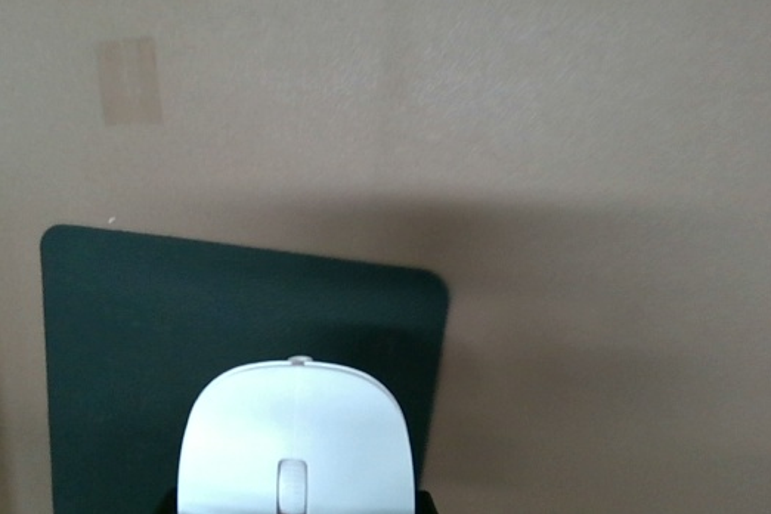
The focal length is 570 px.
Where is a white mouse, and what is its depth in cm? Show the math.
Location: (296, 510)
Edge pixels: (177, 503), (414, 503)
Span in the image = 414 - 177 = 237 px
True span ~ 5.7 cm
Distance = focal length * true span / span in the image = 570 * 5.7 / 237 = 13.7 cm
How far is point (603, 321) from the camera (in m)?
0.20
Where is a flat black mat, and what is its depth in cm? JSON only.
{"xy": [154, 340], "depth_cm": 23.2}
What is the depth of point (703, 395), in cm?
20.5
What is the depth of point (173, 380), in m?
0.23
